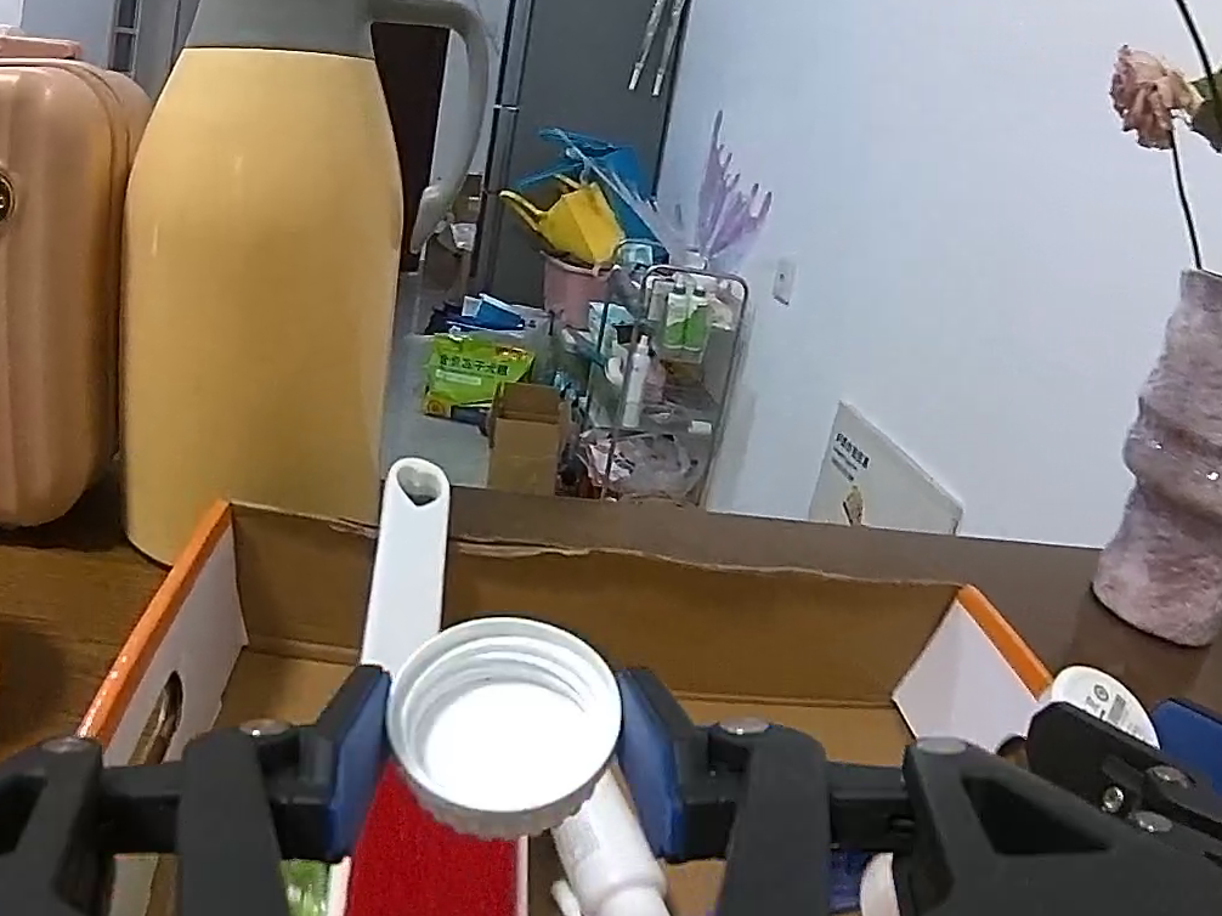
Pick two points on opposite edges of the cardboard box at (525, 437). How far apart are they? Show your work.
Real span ≈ 17.2 cm
Edges: (489, 434), (561, 441)
Span in the image = √((561 - 489)² + (441 - 434)²) = 72 px
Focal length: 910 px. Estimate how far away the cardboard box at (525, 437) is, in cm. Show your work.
Distance from the camera = focal length × real span / span in the image = 910 × 17.2 / 72 = 217.4 cm
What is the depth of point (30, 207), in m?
0.35
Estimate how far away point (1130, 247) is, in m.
0.82
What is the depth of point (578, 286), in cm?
257.1
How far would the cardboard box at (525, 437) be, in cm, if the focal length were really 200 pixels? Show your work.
Distance from the camera = focal length × real span / span in the image = 200 × 17.2 / 72 = 47.8 cm
